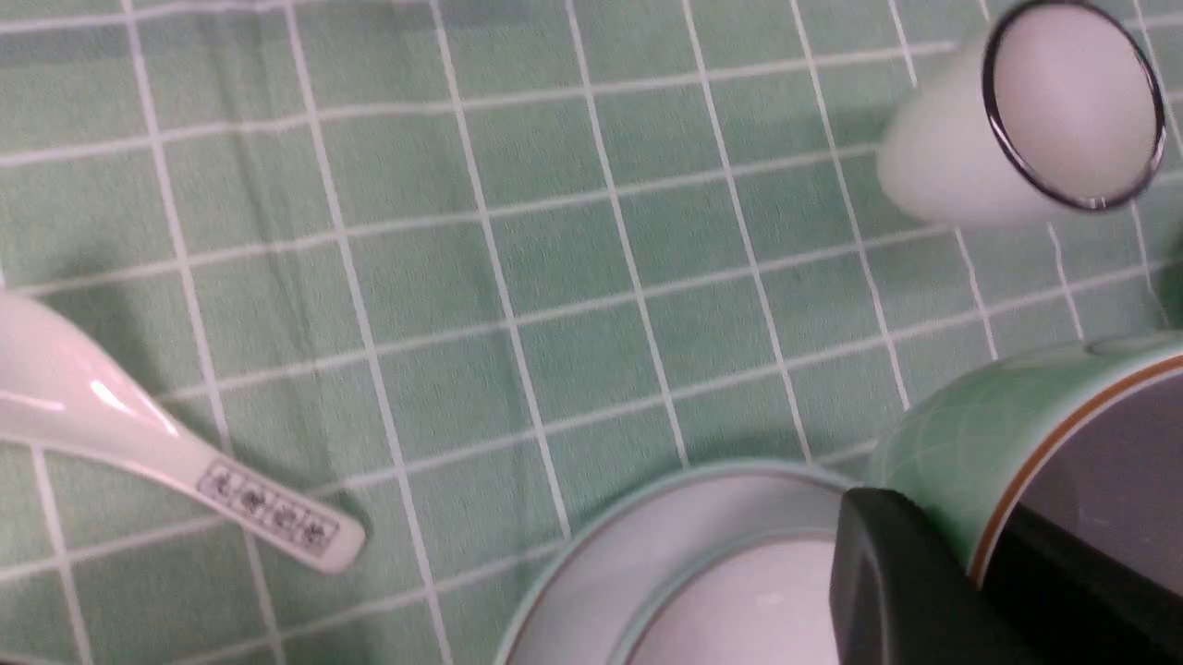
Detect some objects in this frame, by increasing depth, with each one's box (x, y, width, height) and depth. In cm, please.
- white ceramic spoon: [0, 289, 366, 284], 21.9 cm
- white plate: [494, 462, 355, 203], 25.9 cm
- white cup: [878, 0, 287, 225], 27.4 cm

